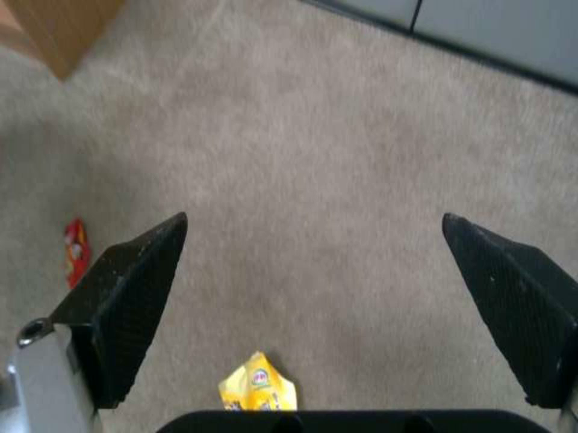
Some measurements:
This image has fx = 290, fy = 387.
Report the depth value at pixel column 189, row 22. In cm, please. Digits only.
52.4

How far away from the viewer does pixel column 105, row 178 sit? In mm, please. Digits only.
443

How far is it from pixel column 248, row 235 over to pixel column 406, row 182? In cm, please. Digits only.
25.1

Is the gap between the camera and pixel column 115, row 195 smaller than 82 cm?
Yes.

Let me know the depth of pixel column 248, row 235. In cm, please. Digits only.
42.4

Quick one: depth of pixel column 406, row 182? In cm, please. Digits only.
45.3

